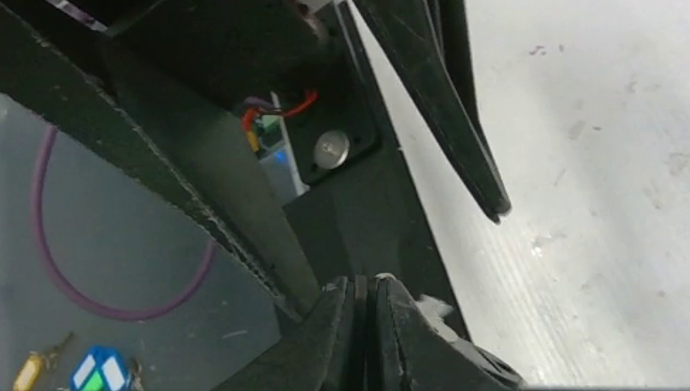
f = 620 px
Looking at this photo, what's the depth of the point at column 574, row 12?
about 378 mm
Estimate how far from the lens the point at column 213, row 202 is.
about 158 mm
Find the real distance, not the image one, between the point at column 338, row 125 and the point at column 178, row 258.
about 186 mm
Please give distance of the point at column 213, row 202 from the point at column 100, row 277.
about 472 mm
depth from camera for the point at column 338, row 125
about 454 mm
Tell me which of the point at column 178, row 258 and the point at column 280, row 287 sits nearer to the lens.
the point at column 280, row 287
